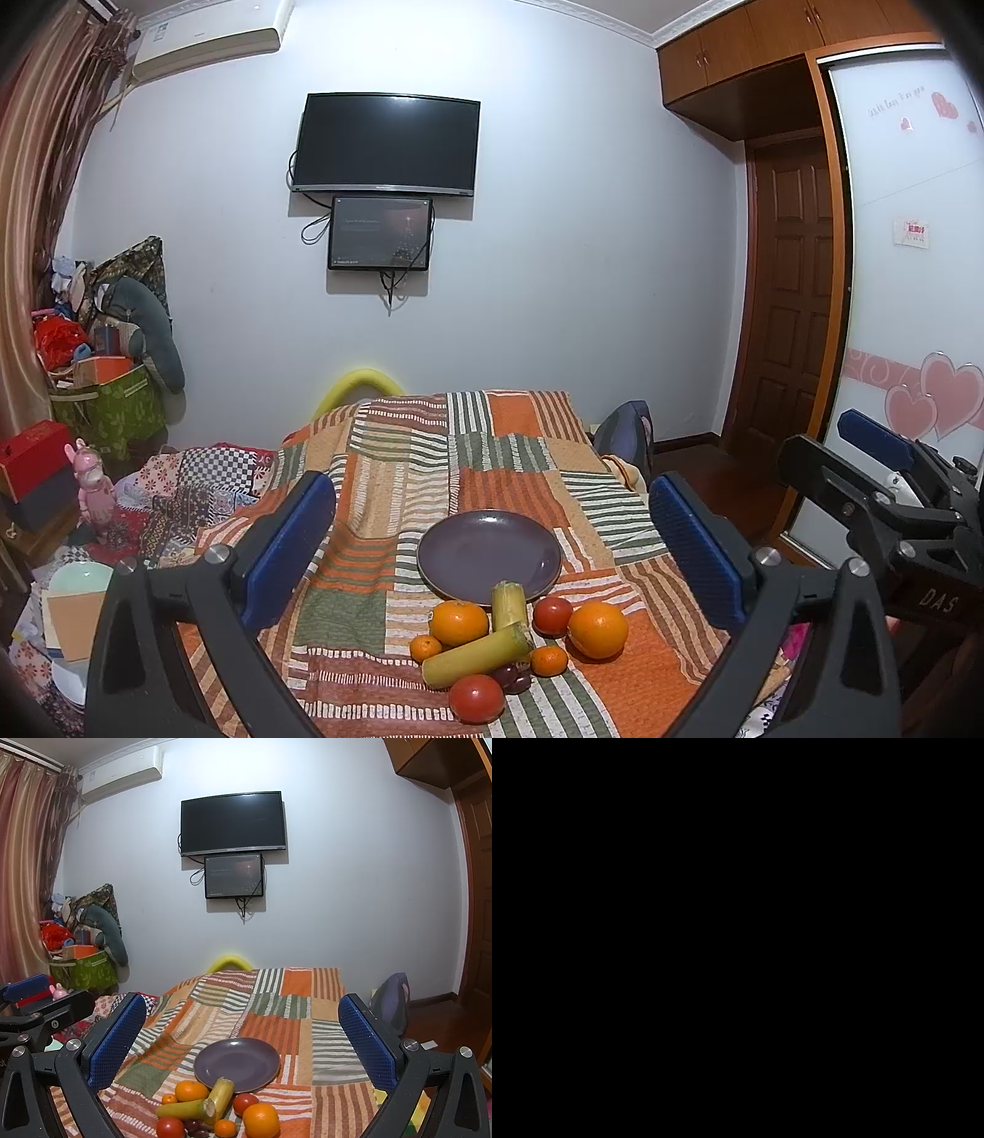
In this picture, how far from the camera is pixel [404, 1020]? About 1.23 metres
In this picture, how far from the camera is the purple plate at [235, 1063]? About 0.47 metres
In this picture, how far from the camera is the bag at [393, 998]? About 1.28 metres
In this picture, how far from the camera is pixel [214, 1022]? About 0.66 metres
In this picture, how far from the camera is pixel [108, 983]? About 1.54 metres
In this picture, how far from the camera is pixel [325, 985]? About 0.82 metres
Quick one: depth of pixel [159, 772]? About 1.39 metres
